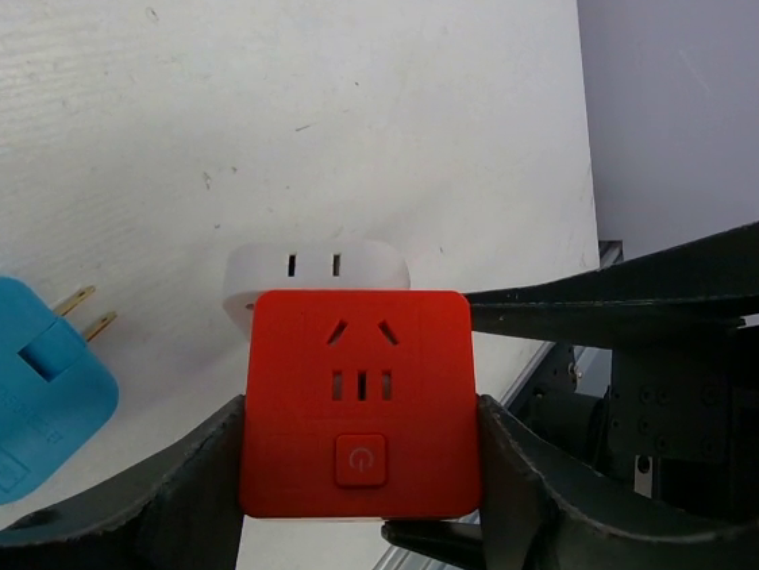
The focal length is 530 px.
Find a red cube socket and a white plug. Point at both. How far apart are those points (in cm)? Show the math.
Red cube socket: at (358, 404), depth ~ 13.4 cm
White plug: at (313, 272), depth ~ 15.0 cm
Difference in the image plane ~ 3.7 cm
Depth difference = 15.0 - 13.4 = 1.6 cm
Total distance = sqrt(difference in the image plane**2 + depth difference**2) = sqrt(3.7**2 + 1.6**2) = 4.0 cm
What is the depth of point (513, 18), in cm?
42.3
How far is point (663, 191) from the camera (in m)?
0.62
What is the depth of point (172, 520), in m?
0.09
